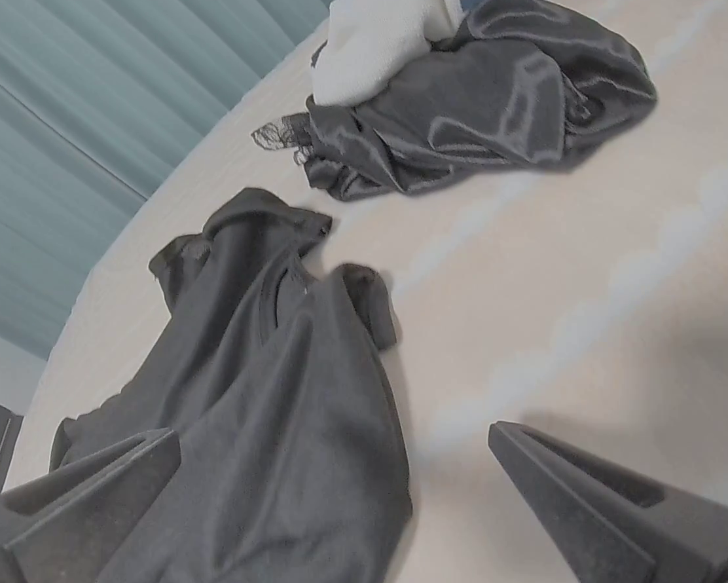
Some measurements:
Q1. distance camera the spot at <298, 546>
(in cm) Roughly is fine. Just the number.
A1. 12

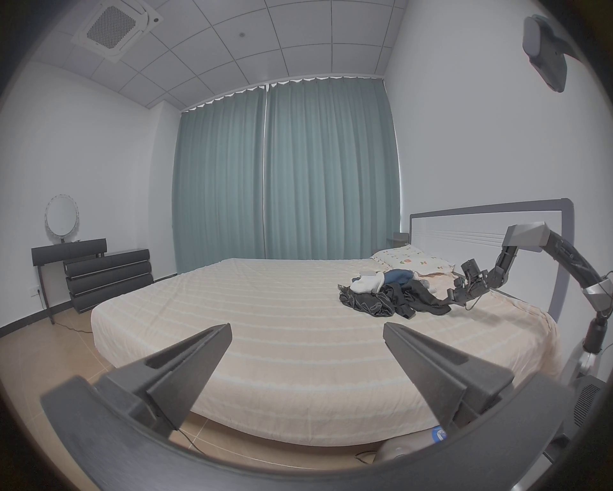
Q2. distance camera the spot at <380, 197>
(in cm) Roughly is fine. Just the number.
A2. 186

